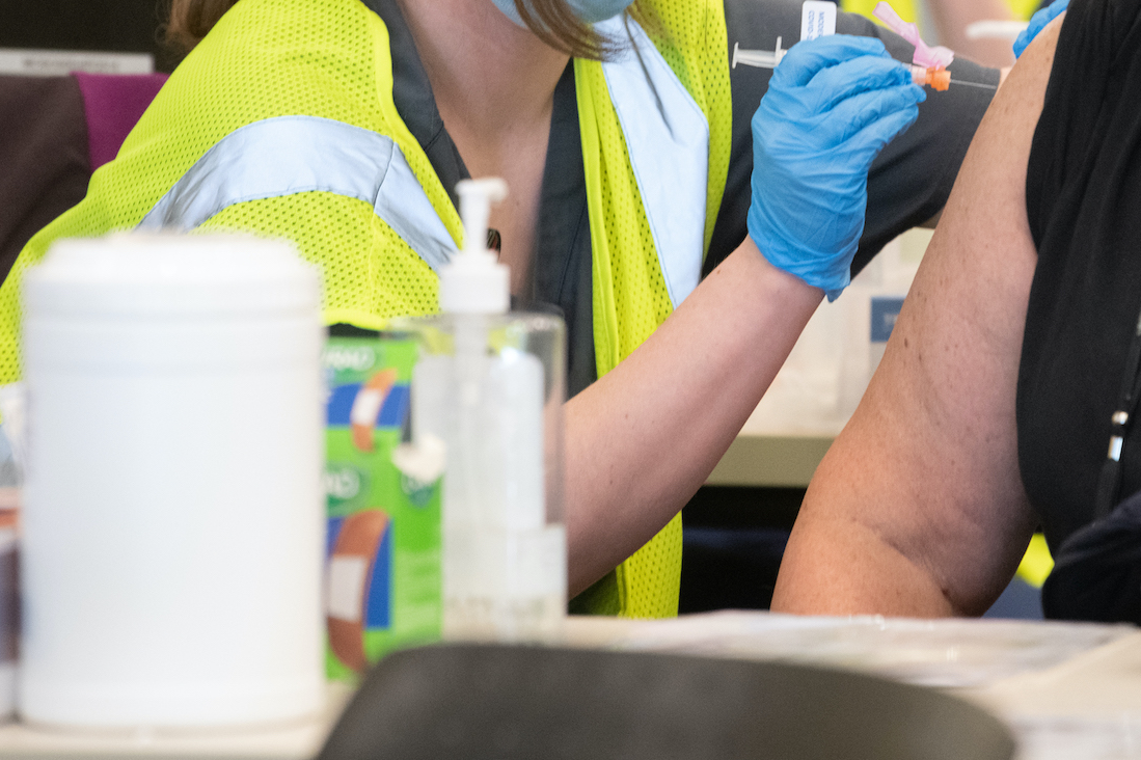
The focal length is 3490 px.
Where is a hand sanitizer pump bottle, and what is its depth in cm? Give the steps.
Location: (493, 440)
Opposite edges: (477, 179), (510, 635)
Size in the image = √((510 − 477)² + (635 − 179)²) = 457 px
Actual size ≈ 18.6 cm
Distance = focal length × actual size / size in the image = 3490 × 18.6 / 457 = 142.0 cm
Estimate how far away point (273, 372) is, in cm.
133.1
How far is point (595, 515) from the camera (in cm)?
192.0
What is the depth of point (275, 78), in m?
2.01
